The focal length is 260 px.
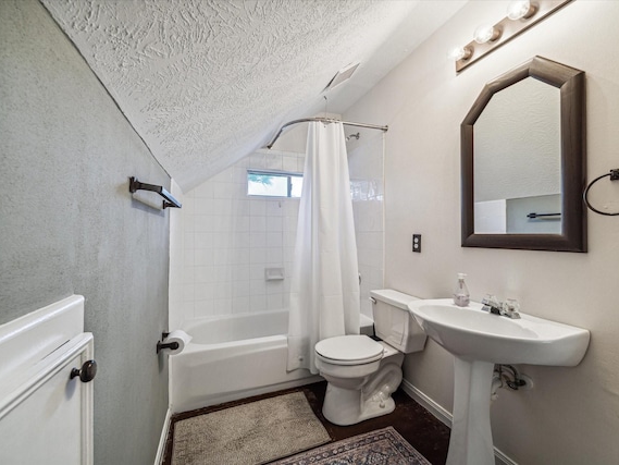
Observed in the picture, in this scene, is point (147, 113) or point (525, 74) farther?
point (525, 74)

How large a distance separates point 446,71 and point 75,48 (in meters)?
1.84

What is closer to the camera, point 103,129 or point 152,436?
point 103,129

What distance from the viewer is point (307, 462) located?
1342 millimetres

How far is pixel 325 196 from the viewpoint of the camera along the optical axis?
6.36ft

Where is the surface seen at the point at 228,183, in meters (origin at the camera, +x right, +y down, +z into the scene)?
(-0.81, -0.49, 2.61)

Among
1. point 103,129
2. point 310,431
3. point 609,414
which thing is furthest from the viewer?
point 310,431

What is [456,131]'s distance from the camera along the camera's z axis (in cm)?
157

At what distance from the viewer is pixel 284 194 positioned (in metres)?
2.91

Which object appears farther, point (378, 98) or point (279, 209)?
point (279, 209)

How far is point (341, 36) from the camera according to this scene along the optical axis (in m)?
0.93

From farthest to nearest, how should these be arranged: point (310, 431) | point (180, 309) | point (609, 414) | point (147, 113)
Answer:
point (180, 309), point (310, 431), point (609, 414), point (147, 113)

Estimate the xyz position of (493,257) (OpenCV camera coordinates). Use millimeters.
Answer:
(946, 128, 1365)

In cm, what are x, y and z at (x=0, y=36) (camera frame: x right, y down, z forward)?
(-38, -24, 32)

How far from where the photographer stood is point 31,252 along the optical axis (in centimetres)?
39

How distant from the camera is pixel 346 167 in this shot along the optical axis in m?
2.02

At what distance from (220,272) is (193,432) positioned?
4.34 feet

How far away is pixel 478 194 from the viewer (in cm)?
146

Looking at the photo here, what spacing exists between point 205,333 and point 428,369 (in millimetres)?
1880

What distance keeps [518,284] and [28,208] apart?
5.48 ft

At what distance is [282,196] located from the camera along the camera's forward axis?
2.85m

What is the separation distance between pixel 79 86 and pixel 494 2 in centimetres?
187

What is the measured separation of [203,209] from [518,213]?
94.0 inches
